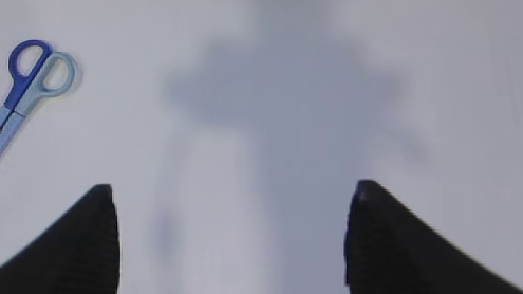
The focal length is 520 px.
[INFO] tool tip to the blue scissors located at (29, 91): 30.4 cm.
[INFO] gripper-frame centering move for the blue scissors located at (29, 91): 14.3 cm left, 8.8 cm down.
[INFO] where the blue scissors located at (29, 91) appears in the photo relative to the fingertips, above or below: Above.
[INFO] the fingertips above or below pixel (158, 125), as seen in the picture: Below.
